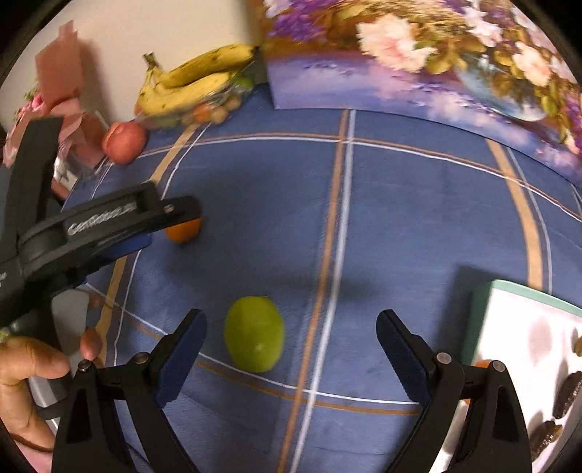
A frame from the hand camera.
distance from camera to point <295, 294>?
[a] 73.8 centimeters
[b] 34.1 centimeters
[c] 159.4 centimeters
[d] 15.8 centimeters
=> d
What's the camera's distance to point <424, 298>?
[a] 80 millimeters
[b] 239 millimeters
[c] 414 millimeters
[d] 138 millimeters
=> d
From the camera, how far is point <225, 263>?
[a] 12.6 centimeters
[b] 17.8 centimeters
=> b
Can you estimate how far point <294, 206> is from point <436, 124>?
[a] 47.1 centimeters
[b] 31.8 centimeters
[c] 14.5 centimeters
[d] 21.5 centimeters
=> d
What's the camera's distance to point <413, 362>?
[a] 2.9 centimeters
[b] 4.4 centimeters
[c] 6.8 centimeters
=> c
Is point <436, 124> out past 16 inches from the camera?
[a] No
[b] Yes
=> a
